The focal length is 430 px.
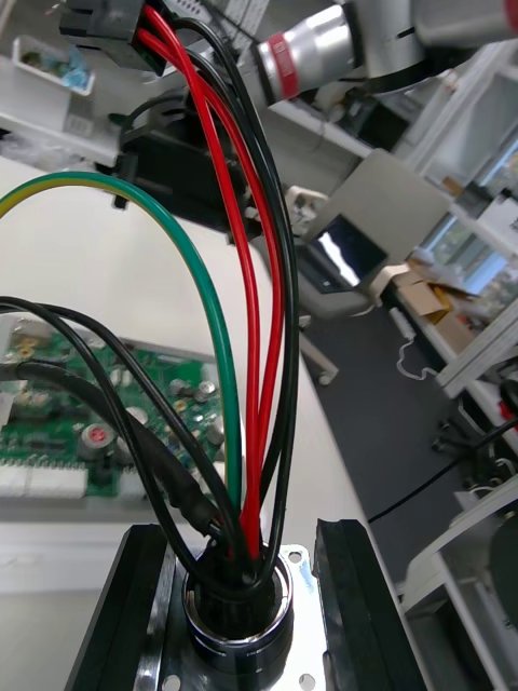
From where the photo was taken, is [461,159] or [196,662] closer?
[196,662]

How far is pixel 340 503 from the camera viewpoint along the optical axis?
551 millimetres

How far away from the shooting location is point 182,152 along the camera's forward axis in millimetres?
370

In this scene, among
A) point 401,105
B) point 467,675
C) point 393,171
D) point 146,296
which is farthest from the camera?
point 401,105

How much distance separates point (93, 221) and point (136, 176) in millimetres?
437

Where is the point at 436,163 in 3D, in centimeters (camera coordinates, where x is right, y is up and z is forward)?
(134.9, 134.6, 313.0)

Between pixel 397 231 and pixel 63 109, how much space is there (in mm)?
2033

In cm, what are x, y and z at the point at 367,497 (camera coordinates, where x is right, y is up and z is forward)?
(43.1, -59.0, 162.3)

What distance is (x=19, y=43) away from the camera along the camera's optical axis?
2.122 m

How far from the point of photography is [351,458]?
1.744 meters

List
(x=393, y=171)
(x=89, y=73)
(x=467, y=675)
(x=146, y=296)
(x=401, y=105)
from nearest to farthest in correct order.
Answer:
1. (x=467, y=675)
2. (x=146, y=296)
3. (x=393, y=171)
4. (x=89, y=73)
5. (x=401, y=105)

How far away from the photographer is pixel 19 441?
10.30 inches

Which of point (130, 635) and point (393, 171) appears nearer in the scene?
point (130, 635)

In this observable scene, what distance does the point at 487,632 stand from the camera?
1.236ft

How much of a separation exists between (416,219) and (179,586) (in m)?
1.851

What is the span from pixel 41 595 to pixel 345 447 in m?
1.617

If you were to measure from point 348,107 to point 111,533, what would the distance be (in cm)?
298.6

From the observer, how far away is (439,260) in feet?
11.560

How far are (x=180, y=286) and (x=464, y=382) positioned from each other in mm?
2341

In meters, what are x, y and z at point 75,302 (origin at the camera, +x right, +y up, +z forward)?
(-0.253, 0.058, 0.592)

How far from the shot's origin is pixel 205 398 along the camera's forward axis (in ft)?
1.163

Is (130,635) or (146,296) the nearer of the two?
(130,635)

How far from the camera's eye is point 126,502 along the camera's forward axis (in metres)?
0.262
